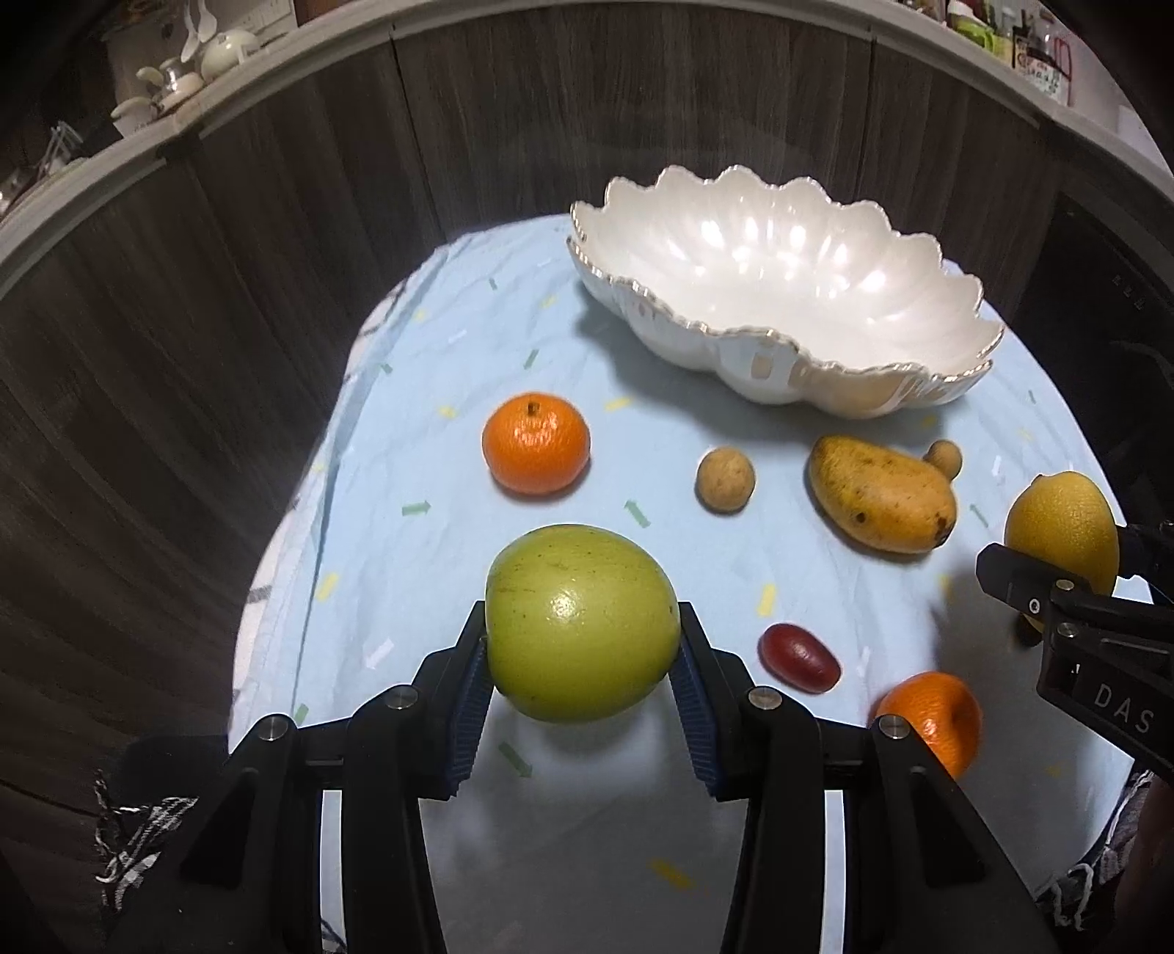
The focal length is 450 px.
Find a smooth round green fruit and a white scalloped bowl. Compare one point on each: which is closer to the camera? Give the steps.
Smooth round green fruit: pixel (580, 610), depth ≈ 8.5 cm
White scalloped bowl: pixel (792, 293), depth ≈ 28.2 cm
Depths: 8.5 < 28.2
Answer: smooth round green fruit
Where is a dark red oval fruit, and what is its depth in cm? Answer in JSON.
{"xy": [792, 654], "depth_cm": 13.9}
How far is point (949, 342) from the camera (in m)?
0.205
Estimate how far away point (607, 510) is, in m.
0.195
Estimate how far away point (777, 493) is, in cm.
19.3
